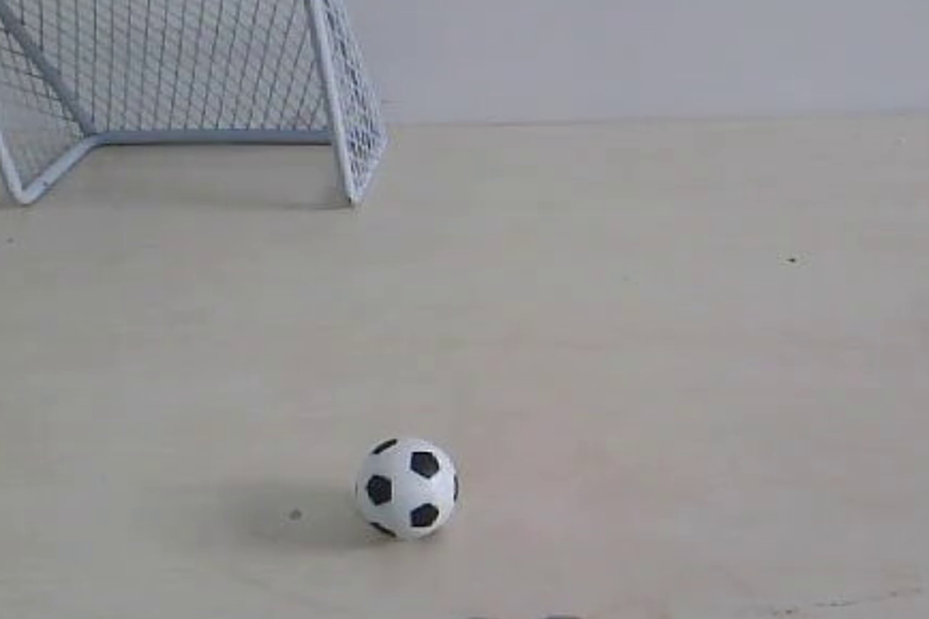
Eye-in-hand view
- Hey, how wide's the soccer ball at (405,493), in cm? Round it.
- Around 3 cm, I'd say.
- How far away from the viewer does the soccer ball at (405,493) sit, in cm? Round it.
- Its depth is about 35 cm.
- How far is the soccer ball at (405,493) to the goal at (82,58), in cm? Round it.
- About 44 cm.
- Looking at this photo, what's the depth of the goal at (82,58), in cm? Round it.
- Looks like 64 cm.
